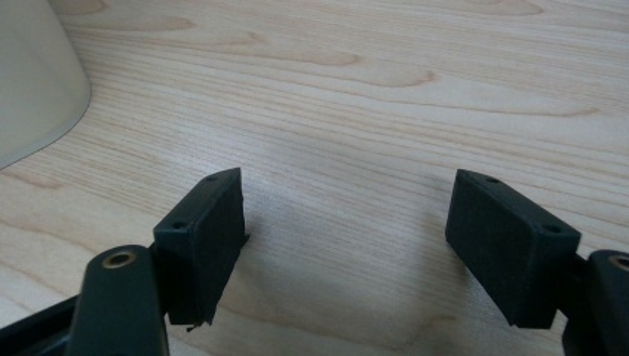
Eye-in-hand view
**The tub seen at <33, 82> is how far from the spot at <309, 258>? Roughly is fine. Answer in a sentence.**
My estimate is 11 cm.

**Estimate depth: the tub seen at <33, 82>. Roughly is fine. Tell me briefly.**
Roughly 11 cm.

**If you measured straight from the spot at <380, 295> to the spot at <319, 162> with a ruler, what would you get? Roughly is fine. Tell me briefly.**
About 5 cm.

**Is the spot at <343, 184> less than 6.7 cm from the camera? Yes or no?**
No.

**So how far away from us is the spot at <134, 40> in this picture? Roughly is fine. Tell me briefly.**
Depth: 15 cm.

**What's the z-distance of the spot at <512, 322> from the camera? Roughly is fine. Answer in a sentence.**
The spot at <512, 322> sits about 7 cm away.

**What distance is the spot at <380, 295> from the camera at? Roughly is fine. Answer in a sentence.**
Its depth is about 10 cm.

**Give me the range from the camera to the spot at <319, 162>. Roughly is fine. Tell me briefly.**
About 12 cm from the camera.

